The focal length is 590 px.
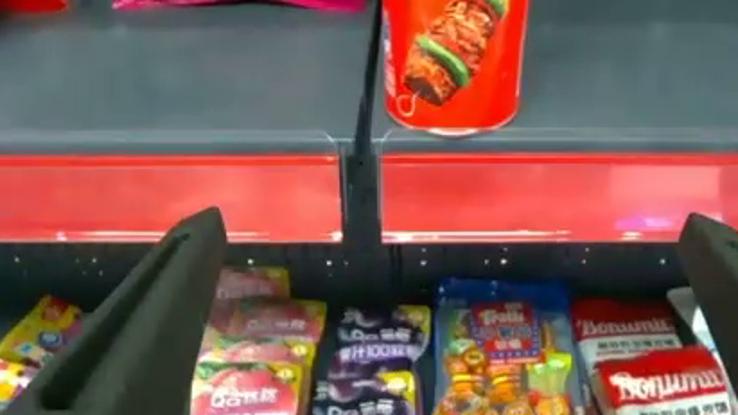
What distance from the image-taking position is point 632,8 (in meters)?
0.37

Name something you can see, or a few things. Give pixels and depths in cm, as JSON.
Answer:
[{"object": "red can", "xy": [456, 24], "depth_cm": 23.8}]

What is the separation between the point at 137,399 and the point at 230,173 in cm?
19.2

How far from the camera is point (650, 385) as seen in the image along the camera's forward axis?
0.57 metres

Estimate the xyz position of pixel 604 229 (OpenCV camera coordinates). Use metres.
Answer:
(0.107, 0.010, 0.258)

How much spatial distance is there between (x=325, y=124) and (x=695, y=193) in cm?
17.0

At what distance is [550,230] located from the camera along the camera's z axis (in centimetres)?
26.1

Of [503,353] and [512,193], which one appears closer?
[512,193]

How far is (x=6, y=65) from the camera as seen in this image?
35.3 centimetres

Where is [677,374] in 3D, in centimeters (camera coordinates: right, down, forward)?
(32.2, 17.4, 57.4)

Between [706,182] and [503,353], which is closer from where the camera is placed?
[706,182]

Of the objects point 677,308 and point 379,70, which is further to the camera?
point 677,308

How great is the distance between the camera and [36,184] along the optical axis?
278 mm

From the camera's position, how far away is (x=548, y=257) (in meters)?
0.69

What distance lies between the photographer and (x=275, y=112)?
29.0 centimetres

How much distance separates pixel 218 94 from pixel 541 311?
1.587 ft

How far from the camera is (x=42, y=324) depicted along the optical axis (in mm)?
723

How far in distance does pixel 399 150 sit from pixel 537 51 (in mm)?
119
